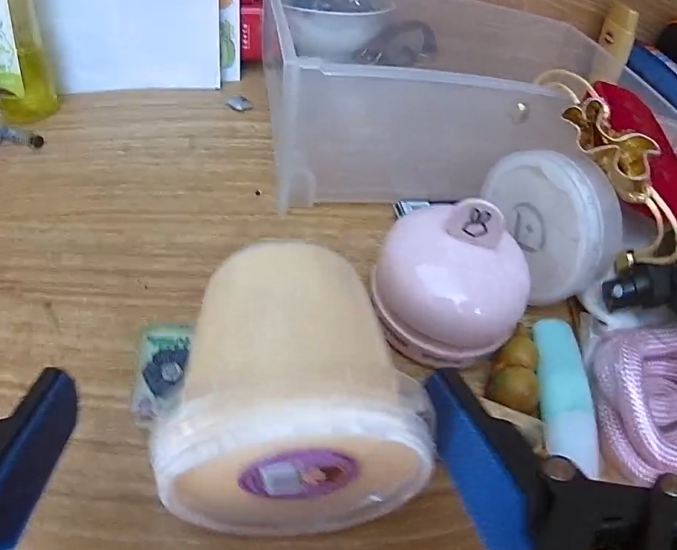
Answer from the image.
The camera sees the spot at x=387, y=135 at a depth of 19 centimeters.
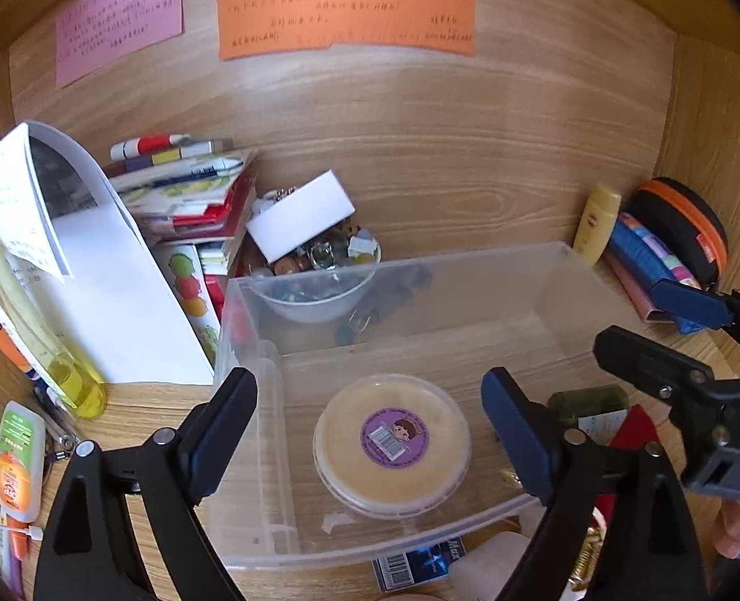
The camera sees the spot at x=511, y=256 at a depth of 21 centimeters.
